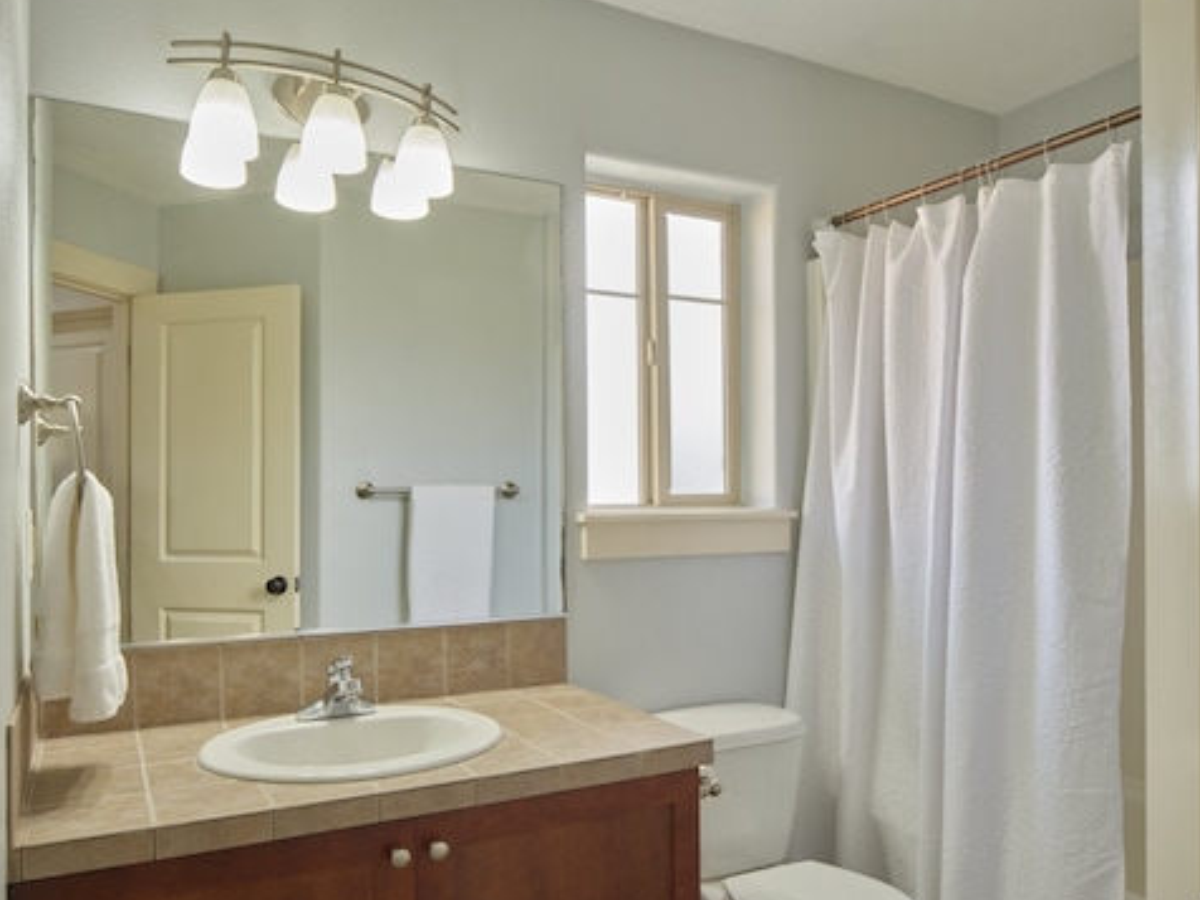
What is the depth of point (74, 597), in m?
1.310
